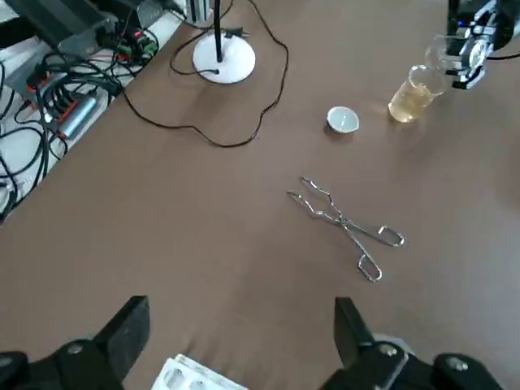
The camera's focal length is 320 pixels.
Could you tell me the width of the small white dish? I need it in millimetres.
Maybe 67 mm.
